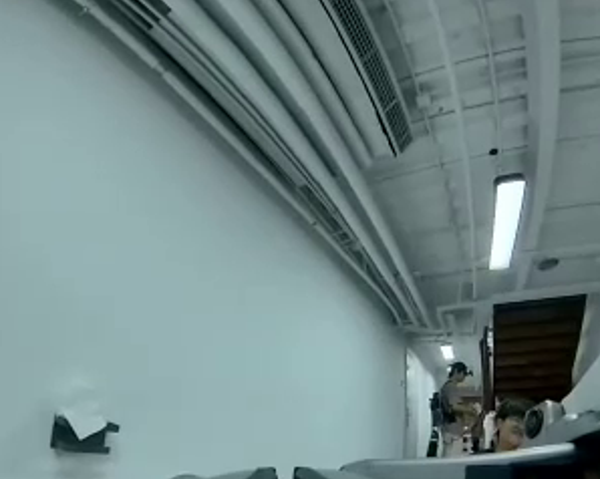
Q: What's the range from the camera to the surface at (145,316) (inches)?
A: Approximately 39 in
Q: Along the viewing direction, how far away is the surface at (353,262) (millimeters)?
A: Approximately 2661 mm
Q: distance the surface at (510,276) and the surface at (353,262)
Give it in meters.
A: Approximately 2.00 m
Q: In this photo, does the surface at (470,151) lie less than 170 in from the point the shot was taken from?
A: Yes
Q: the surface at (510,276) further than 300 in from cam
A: No
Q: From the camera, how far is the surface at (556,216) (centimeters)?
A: Approximately 225 cm
